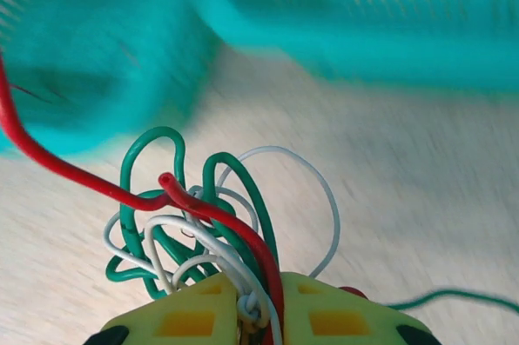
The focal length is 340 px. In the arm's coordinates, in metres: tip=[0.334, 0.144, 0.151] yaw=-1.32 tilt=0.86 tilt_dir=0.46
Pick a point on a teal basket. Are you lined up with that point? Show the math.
Teal basket: pixel (104, 43)
Spot straight below the gripper: (260, 289)
Error right in the image ≈ -0.156 m
Error up in the image ≈ 0.199 m
Image right, in the arm's axes = (cos(yaw), sin(yaw)) = (cos(-1.32), sin(-1.32)) = (0.248, -0.969)
Image up, in the arm's axes = (-sin(yaw), cos(yaw)) = (0.969, 0.248)
Move = error right × image right + error up × image up = -0.156 × (0.248, -0.969) + 0.199 × (0.969, 0.248) = (0.154, 0.201) m
Goal = tip + move = (0.334, 0.144) + (0.154, 0.201) = (0.488, 0.345) m
Distance to move = √(0.154² + 0.201²) = 0.253 m
Lined up (within 0.02 m)? 0.253 ≥ 0.02, so no
